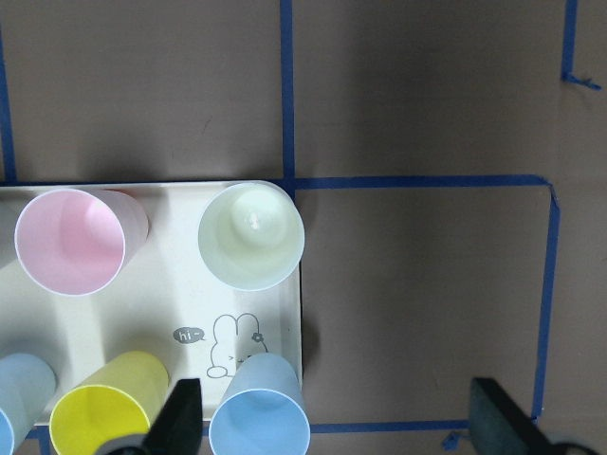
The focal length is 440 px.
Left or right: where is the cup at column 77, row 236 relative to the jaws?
left

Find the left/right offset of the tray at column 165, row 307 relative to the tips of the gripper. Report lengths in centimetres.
14.1 cm left

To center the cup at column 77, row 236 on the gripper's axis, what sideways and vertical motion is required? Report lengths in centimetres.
20.1 cm left, then 2.9 cm up

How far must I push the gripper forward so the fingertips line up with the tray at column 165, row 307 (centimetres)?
23.2 cm

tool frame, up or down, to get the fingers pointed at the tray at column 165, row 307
down

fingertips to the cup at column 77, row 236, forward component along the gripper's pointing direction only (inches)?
7.9 in

